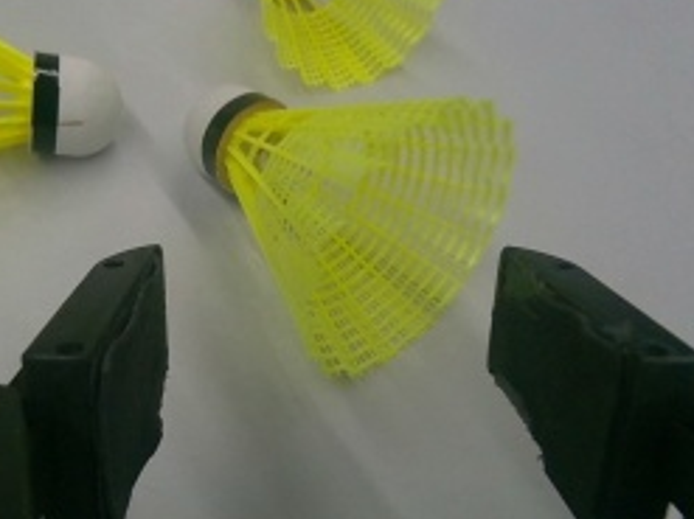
Tell me the distance from the camera to pixel (18, 402). Answer: Around 6.2cm.
Work out how far pixel (543, 203) is from the camera's viewpoint. Answer: Around 18.9cm.
Order pixel (212, 388) and pixel (563, 23) by distance to the camera: which is closest? Answer: Pixel (212, 388).
Is pixel (675, 366) located more distant from the camera compared to pixel (234, 113)? (yes/no) Answer: No.
How far is pixel (212, 388) located from pixel (18, 402)? Answer: Around 7.8cm.
In this picture, how far from the camera is pixel (169, 340)? Answer: Around 14.3cm.
